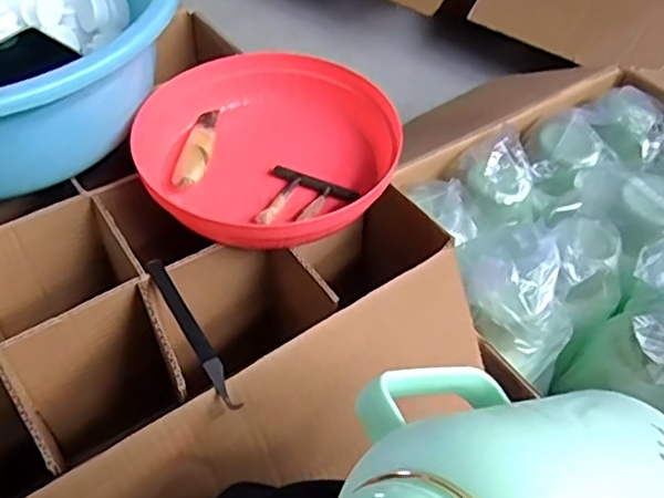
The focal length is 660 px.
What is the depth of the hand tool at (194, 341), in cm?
47.8
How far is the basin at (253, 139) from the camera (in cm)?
58.7
